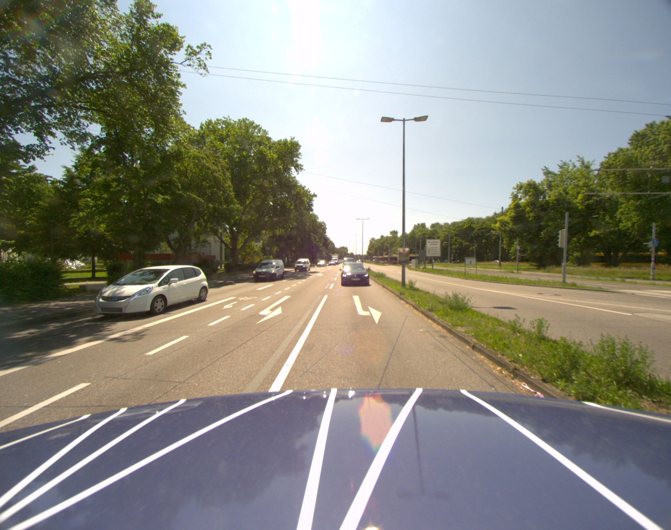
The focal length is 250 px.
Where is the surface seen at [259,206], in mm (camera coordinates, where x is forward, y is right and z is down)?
(36170, -10989, -8395)

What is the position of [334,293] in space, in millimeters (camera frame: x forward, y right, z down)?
(12906, -97, 1455)

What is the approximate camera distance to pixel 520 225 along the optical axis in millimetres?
40509

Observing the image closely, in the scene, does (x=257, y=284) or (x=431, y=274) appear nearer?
(x=257, y=284)

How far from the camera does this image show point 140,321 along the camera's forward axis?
7567 millimetres

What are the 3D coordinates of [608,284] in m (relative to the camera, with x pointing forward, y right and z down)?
(18.24, 19.55, 1.40)

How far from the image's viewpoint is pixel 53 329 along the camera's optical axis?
675cm

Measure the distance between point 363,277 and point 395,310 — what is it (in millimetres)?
7926

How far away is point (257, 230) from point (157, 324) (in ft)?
85.4

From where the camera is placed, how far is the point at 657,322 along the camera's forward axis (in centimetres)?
692

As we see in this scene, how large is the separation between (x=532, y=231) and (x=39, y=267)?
5038 cm

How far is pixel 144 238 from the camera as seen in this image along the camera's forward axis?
15.1m

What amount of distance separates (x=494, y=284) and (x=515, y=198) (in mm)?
26372

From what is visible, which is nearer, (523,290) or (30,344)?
(30,344)

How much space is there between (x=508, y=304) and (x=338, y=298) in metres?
6.61

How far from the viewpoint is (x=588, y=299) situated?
1126cm

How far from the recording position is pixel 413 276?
26.7 metres

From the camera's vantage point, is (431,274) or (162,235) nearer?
(162,235)

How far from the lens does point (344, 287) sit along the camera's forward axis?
15.5 metres

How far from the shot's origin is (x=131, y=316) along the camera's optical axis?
23.4 ft

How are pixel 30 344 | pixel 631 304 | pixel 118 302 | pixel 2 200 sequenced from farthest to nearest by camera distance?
pixel 631 304
pixel 2 200
pixel 118 302
pixel 30 344

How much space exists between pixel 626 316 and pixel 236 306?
501 inches

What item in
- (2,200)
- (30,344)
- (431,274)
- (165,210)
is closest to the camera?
(30,344)
